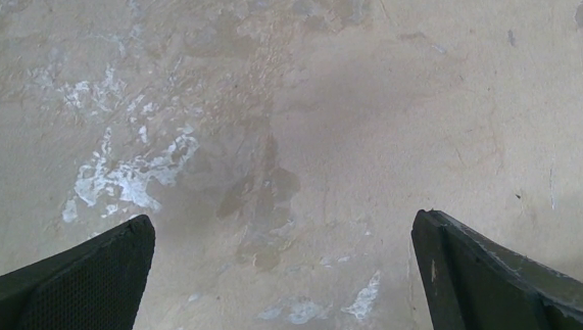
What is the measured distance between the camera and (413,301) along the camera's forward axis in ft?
0.856

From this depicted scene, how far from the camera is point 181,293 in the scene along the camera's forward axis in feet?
0.796

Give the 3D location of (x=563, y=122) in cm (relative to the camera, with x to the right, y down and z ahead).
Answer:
(18.0, -2.8, 27.9)

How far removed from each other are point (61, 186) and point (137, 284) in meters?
0.128

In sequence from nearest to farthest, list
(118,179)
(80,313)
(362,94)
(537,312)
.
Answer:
(537,312) → (80,313) → (118,179) → (362,94)

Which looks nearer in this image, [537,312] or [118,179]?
[537,312]

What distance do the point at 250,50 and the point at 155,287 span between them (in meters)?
0.140

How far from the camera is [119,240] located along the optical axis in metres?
0.121

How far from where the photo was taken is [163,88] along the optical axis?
244 millimetres

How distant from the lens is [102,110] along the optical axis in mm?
239

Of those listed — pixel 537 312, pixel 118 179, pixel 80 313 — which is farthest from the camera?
pixel 118 179

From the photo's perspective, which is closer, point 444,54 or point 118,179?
point 118,179

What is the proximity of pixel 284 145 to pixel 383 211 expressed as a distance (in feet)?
0.233

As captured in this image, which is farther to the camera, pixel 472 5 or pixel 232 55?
pixel 472 5

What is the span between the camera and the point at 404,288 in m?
0.261

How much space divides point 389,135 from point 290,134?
0.060m

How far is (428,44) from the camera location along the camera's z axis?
26.7 centimetres

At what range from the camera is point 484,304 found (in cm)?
9.4

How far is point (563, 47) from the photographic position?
0.281m

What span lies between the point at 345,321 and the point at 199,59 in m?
0.171

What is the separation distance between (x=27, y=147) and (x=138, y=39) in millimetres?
81

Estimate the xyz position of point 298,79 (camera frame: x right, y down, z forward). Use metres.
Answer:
(0.004, -0.050, 0.255)

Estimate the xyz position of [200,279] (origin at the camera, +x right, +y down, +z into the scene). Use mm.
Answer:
(-49, 62, 244)
